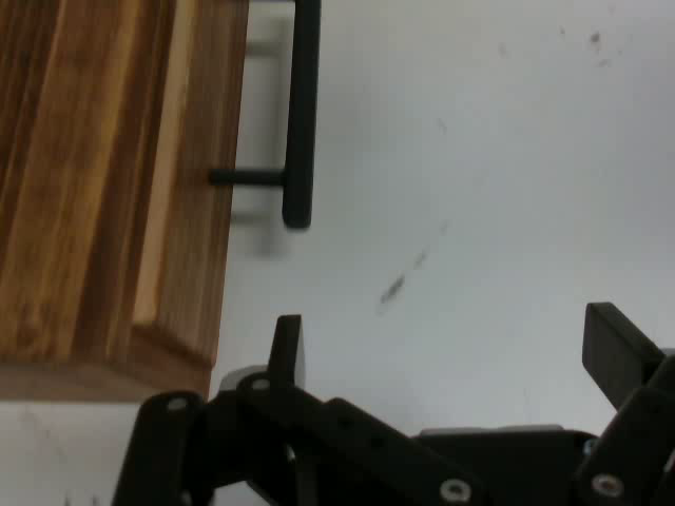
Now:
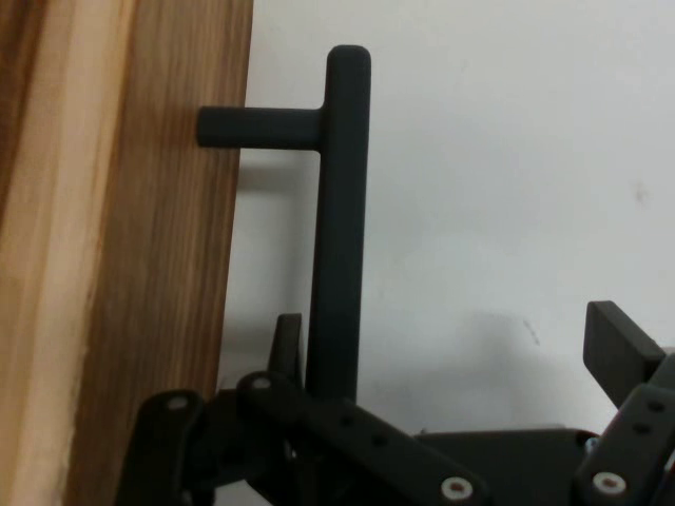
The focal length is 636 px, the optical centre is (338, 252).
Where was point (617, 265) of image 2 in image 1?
[489, 98]
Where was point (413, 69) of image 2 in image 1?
out of view
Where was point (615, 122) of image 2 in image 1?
[490, 27]
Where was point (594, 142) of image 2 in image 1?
[478, 37]
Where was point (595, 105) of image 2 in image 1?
[479, 18]
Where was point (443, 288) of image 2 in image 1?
[393, 111]
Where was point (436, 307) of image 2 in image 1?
[388, 121]
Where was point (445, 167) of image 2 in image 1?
[394, 49]
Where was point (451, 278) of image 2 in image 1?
[397, 106]
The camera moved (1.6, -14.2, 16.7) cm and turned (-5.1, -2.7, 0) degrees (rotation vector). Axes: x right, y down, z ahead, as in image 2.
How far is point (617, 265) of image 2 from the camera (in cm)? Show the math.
Match in image 1: (489, 98)
Lens distortion: small
With the camera's turn undone = (489, 98) rotated by (5.1, 2.7, 0) degrees = (526, 34)
Disparity in y = 34 - 265 = -231 px
Pixels from centre = 34 - 252 = -218 px
Depth = (focal length * move down - pixels from centre * move ahead) / disparity = (636 * (-14.2) - (-218) * 16.7) / (-231) = (-9031.2 - (-3640.6)) / (-231) = -5390.6 / (-231) = 23.3 cm
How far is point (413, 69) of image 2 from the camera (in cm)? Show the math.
Match in image 1: out of view, so can't triangulate
Depth by eye ~ 26.4 cm
